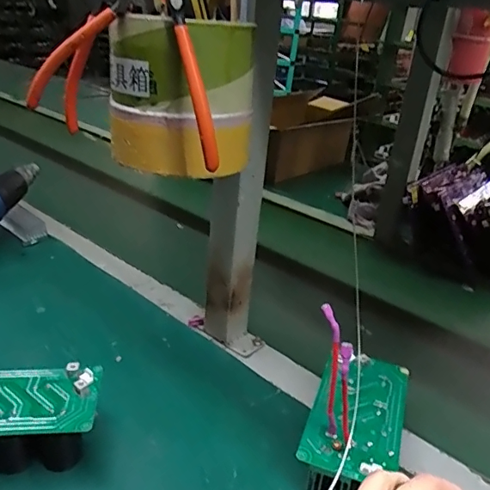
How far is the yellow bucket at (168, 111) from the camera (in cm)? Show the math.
Endpoints: (168, 16), (168, 176)
True span ≈ 13.5 cm
Span in the image = 176 - 16 = 160 px
Focal length ≈ 480 px
Distance = focal length * true span / span in the image = 480 * 13.5 / 160 = 40.5 cm
